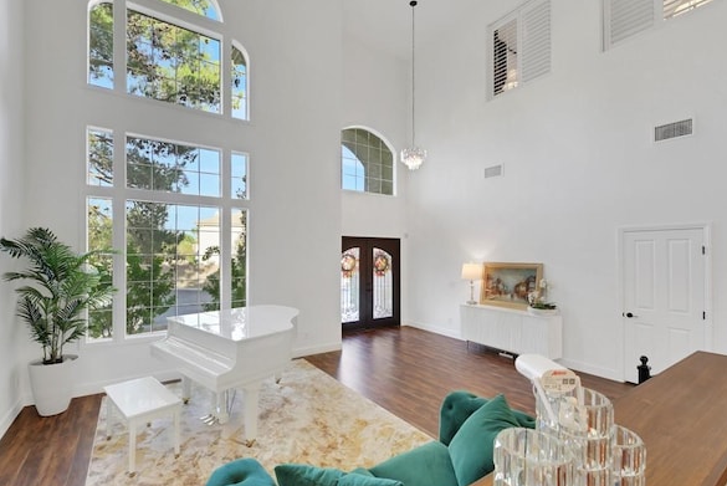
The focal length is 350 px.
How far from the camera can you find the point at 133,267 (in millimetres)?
4352

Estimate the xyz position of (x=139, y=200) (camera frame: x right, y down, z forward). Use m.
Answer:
(-2.89, -0.54, 4.41)

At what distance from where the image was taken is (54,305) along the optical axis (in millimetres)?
3440

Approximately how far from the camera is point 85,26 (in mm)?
4059

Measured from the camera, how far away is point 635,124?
451cm

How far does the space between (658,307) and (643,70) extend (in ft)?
9.67

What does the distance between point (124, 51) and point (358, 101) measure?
4326mm

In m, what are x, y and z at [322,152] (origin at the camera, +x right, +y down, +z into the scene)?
(-0.70, -1.53, 5.87)

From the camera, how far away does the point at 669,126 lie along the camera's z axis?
167 inches

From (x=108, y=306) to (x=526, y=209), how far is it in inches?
239

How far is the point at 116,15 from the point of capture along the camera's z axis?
4.30m

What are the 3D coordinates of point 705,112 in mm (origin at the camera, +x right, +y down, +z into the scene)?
(3799, -1452, 3982)

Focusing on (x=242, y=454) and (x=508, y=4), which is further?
(x=508, y=4)

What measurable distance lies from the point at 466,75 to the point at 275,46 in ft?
11.9

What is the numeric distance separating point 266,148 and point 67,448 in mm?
4150

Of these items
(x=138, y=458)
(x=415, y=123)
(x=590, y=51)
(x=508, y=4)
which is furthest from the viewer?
(x=415, y=123)

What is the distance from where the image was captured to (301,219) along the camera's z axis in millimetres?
5608

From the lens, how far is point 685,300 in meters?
4.10

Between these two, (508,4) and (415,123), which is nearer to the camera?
(508,4)

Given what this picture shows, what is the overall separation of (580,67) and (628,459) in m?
5.78

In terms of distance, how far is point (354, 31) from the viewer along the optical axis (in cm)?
720

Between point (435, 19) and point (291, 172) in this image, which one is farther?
point (435, 19)

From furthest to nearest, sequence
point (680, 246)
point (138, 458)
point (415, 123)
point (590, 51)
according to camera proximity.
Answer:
point (415, 123) > point (590, 51) > point (680, 246) > point (138, 458)
